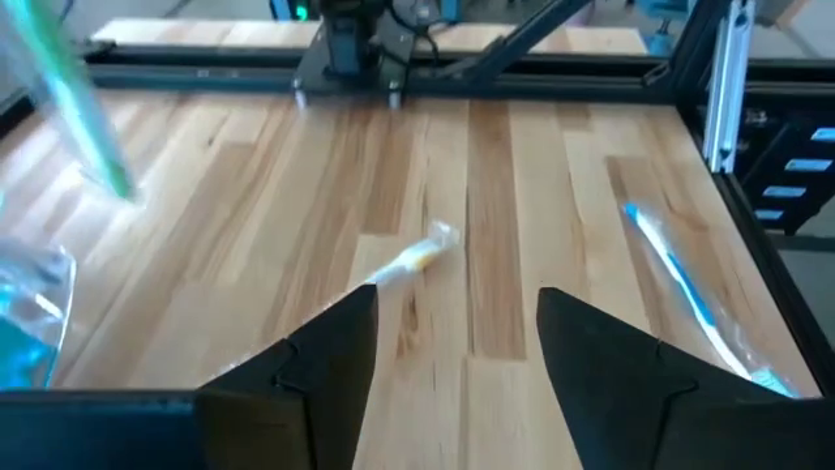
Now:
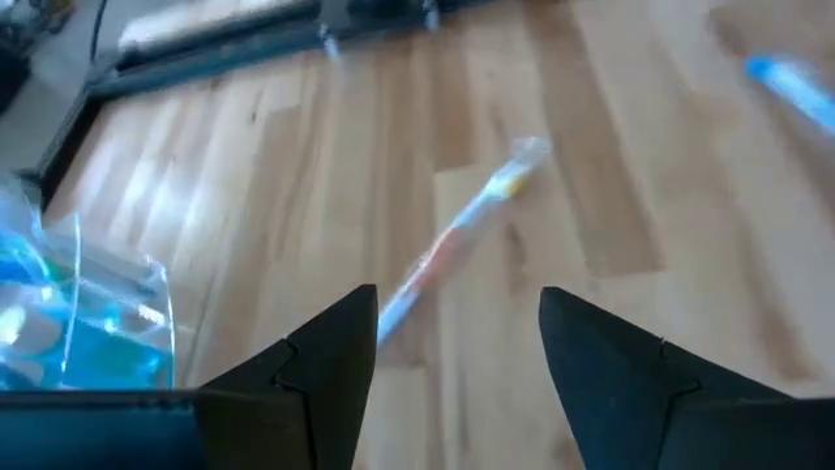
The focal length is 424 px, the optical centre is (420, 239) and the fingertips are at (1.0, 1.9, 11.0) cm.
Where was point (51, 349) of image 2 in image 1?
out of view
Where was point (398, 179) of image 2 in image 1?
[327, 232]
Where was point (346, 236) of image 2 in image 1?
[266, 272]
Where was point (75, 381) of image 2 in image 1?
out of view
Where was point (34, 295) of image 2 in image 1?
out of view
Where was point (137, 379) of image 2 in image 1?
[11, 369]
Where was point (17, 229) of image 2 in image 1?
out of view
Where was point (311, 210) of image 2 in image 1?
[239, 241]
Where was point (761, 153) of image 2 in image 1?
[620, 281]
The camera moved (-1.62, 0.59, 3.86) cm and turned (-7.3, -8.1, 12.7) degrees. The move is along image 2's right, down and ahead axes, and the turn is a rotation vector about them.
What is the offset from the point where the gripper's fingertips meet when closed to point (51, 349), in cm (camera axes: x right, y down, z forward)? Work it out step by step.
Same point in image 1: out of view, so can't triangulate
Estimated depth: about 22.3 cm
Right of the camera: about -19.7 cm
Down from the camera: about 5.9 cm
From the fingertips = (right, down, depth) - fingertips = (-19.7, 5.9, 22.3) - (1.0, 1.9, 11.0) = (-20.7, 4.0, 11.3) cm
Between the fingers? no
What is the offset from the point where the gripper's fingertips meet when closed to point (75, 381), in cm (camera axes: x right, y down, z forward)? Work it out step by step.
Same point in image 1: out of view, so can't triangulate
Estimated depth: about 22.8 cm
Right of the camera: about -18.9 cm
Down from the camera: about 7.8 cm
From the fingertips = (right, down, depth) - fingertips = (-18.9, 7.8, 22.8) - (1.0, 1.9, 11.0) = (-19.9, 5.9, 11.8) cm
Between the fingers? no
